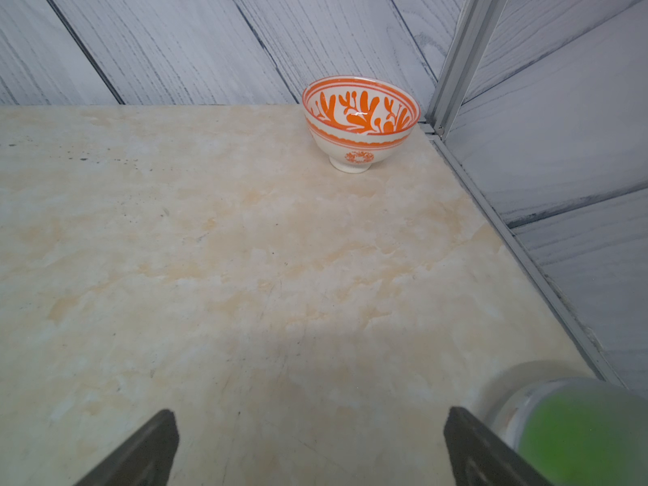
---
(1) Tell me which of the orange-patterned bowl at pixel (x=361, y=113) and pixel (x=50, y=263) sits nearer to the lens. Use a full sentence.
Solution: Of pixel (x=50, y=263) and the orange-patterned bowl at pixel (x=361, y=113), the one nearer the lens is pixel (x=50, y=263).
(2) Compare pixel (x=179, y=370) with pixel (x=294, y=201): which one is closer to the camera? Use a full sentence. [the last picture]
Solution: Of pixel (x=179, y=370) and pixel (x=294, y=201), the shallower in depth is pixel (x=179, y=370).
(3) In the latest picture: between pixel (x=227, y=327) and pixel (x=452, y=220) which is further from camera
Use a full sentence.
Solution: Comparing pixel (x=227, y=327) with pixel (x=452, y=220), the object at greater depth is pixel (x=452, y=220).
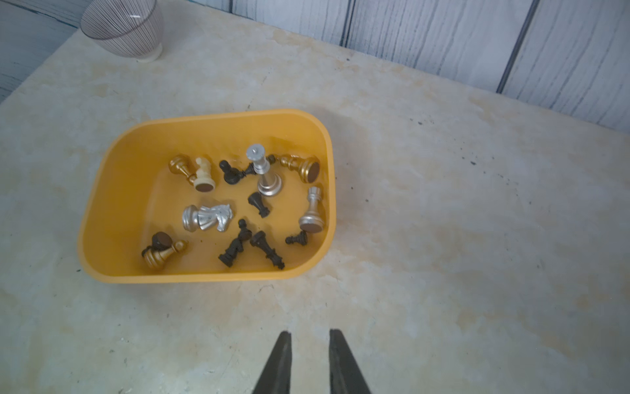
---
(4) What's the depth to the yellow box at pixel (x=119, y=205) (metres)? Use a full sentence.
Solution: The z-distance from the camera to the yellow box at pixel (x=119, y=205) is 0.241 m.
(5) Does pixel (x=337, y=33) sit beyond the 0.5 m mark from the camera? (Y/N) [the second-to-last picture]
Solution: N
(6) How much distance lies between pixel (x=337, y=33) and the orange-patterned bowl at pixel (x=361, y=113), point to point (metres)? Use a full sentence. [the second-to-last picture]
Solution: A string stretched from pixel (x=337, y=33) to the orange-patterned bowl at pixel (x=361, y=113) would measure 0.112 m.
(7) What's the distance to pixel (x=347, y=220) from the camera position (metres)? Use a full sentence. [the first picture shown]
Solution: The estimated depth of pixel (x=347, y=220) from the camera is 0.254 m.
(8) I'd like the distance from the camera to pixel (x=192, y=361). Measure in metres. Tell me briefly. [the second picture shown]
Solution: Looking through the camera, pixel (x=192, y=361) is about 0.226 m away.
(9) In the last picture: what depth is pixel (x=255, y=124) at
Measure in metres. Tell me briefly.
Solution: The distance between the lens and pixel (x=255, y=124) is 0.249 m.
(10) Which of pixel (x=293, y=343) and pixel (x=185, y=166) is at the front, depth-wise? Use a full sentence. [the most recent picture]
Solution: Of pixel (x=293, y=343) and pixel (x=185, y=166), the lower depth value goes to pixel (x=293, y=343).
